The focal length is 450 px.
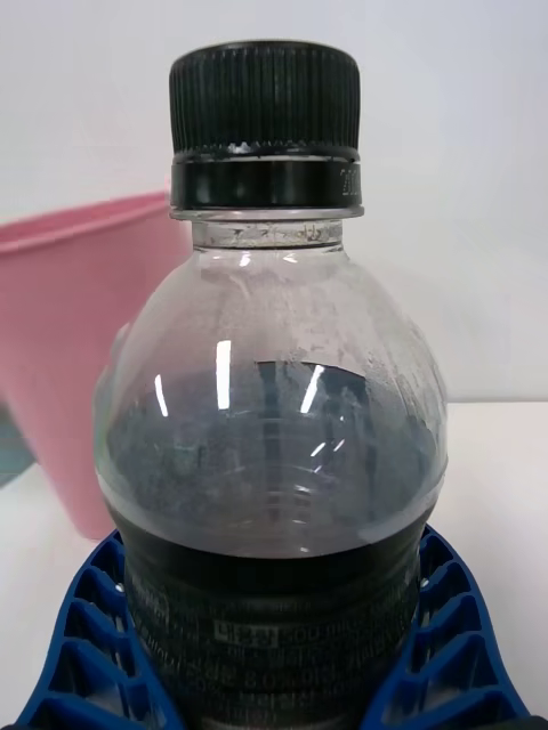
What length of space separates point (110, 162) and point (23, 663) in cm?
37.2

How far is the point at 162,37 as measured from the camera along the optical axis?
324 millimetres

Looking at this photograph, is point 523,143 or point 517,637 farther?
point 523,143

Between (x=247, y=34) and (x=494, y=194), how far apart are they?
0.212 m

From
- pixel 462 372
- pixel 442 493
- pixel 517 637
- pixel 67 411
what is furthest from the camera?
pixel 462 372

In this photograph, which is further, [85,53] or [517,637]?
[85,53]

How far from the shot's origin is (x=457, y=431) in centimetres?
38.5

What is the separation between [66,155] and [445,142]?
0.308 metres

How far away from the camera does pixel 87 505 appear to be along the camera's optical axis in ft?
1.060

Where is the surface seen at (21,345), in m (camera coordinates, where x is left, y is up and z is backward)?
(0.142, 0.013, -0.254)

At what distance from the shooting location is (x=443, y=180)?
33.1 centimetres

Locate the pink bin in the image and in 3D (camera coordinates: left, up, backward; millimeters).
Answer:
[63, 343], at (118, 14, -256)

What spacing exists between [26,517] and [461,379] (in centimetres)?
40.8

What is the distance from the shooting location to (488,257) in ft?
1.148

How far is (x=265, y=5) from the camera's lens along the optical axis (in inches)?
11.86

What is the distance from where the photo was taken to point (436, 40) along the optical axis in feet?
0.956

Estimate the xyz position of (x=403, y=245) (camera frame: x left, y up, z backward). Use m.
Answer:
(-0.108, 0.099, -0.361)

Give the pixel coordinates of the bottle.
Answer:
(275,422)

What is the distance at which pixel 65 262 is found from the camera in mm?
234
